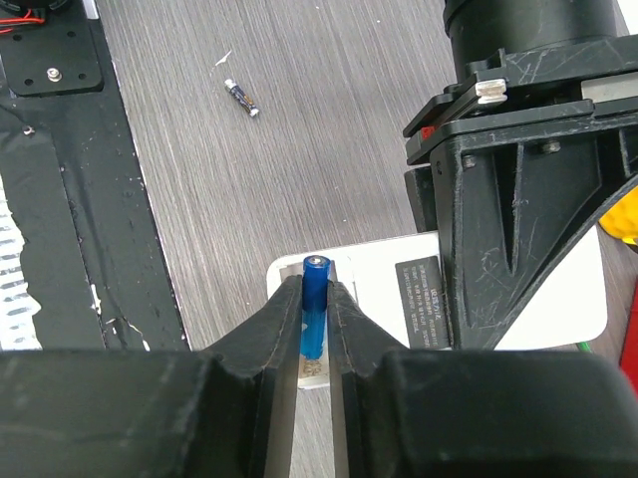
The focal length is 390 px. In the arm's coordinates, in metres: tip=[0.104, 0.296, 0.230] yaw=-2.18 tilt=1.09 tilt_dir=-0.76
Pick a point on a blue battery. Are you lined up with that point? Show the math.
Blue battery: pixel (315, 264)
Where the gripper would land if lowered straight down: (313, 285)
Offset right in the picture ≈ -0.003 m
Offset up in the picture ≈ 0.006 m
Picture right, in the arm's axes = (cos(yaw), sin(yaw)) = (cos(-2.18), sin(-2.18)) = (-0.572, -0.820)
Picture up, in the arm's axes = (-sin(yaw), cos(yaw)) = (0.820, -0.572)
Move = offset right × picture right + offset up × picture up = -0.003 × (-0.572, -0.820) + 0.006 × (0.820, -0.572) = (0.007, -0.001) m
Goal = tip + move = (0.104, 0.296) + (0.007, -0.001) = (0.111, 0.295) m
Distance to move = √(0.007² + (-0.001)²) = 0.007 m
Lined up (within 0.02 m)? 0.007 < 0.02, so yes
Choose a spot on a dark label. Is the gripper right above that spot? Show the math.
Dark label: pixel (420, 276)
Where the gripper would land if lowered straight down: (313, 285)
Offset right in the picture ≈ 0.040 m
Offset up in the picture ≈ 0.004 m
Picture right, in the arm's axes = (cos(yaw), sin(yaw)) = (cos(-2.18), sin(-2.18)) = (-0.572, -0.820)
Picture up, in the arm's axes = (-sin(yaw), cos(yaw)) = (0.820, -0.572)
Move = offset right × picture right + offset up × picture up = 0.040 × (-0.572, -0.820) + 0.004 × (0.820, -0.572) = (-0.020, -0.035) m
Goal = tip + move = (0.104, 0.296) + (-0.020, -0.035) = (0.084, 0.261) m
Distance to move = √((-0.020)² + (-0.035)²) = 0.040 m
Lined up (within 0.02 m)? 0.040 ≥ 0.02, so no
